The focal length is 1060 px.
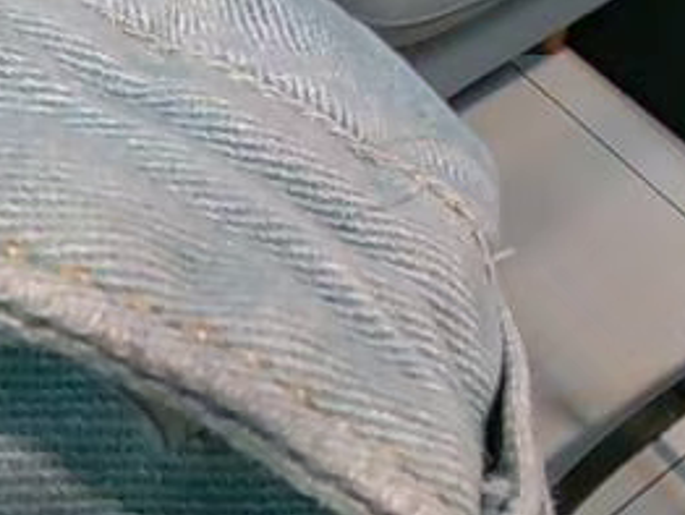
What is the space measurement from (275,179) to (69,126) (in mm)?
18

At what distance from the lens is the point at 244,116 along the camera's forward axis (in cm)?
9.0

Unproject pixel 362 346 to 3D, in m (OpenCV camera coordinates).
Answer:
(0.001, 0.006, 0.071)

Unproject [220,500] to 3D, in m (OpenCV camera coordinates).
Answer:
(-0.008, 0.016, 0.070)

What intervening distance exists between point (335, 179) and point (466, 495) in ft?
0.098

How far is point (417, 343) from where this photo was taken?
7.5cm

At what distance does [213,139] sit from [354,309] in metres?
0.021

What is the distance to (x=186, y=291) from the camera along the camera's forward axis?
6.6cm

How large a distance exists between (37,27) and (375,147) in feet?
0.101

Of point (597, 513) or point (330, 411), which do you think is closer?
point (330, 411)

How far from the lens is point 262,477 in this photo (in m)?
0.069

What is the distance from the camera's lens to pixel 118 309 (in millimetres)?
63

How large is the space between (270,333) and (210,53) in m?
0.040

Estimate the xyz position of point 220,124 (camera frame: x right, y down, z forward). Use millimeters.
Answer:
(-10, -11, 88)

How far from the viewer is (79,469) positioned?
0.070 meters

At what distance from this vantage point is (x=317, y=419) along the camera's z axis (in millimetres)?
66

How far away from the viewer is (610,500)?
0.937 metres

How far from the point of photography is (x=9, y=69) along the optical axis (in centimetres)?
7.7
